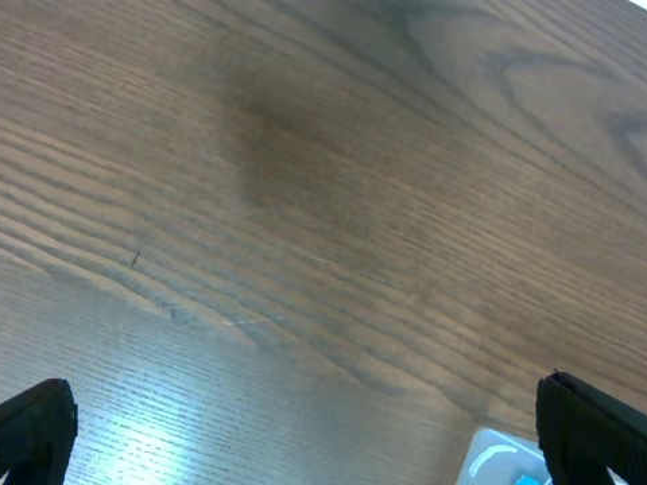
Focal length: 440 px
- Tell me how far it is between the surface at 499,227 and the surface at 205,309.
(A) 11.8 cm
(B) 40.0 cm
(C) 21.8 cm
- C
- From the camera, how far is the surface at 205,309?
(A) 28.3 cm
(B) 56.4 cm
- A
- Camera distance of the surface at 344,399?
(A) 29.7 cm
(B) 48.8 cm
- A
- Which is the closer of the two, the surface at 499,227 or the surface at 42,151?
(A) the surface at 499,227
(B) the surface at 42,151
- B
- Compute the depth of the surface at 108,445 in camera coordinates.
(A) 13.4 cm
(B) 54.2 cm
(C) 26.9 cm
- C
- The surface at 401,84 is less than 40 cm from camera, true?
(A) Yes
(B) No
- A
